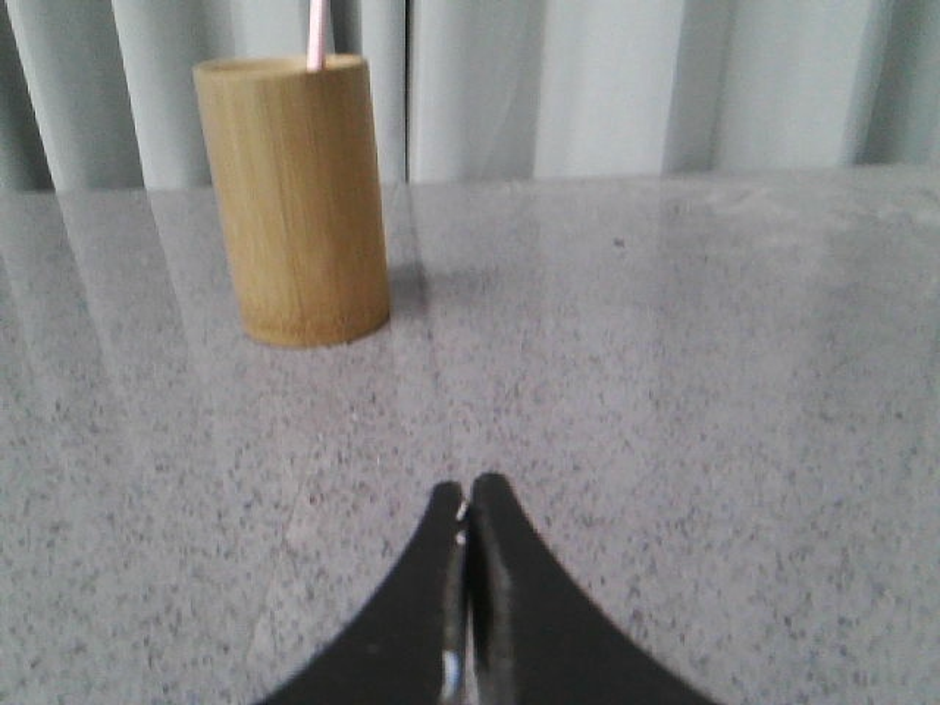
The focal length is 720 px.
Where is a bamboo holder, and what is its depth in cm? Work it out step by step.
Pixel: (288, 131)
Edge pixels: (219, 207), (380, 191)
Span in the image = √((380 − 219)² + (207 − 191)²) = 162 px
Physical span ≈ 7.6 cm
Depth = focal length × physical span / span in the image = 720 × 7.6 / 162 = 33.8 cm
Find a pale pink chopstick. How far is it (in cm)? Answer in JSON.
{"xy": [317, 25], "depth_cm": 36.8}
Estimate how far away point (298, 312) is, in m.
0.35
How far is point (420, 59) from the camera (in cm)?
62.7
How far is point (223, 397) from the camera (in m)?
0.32
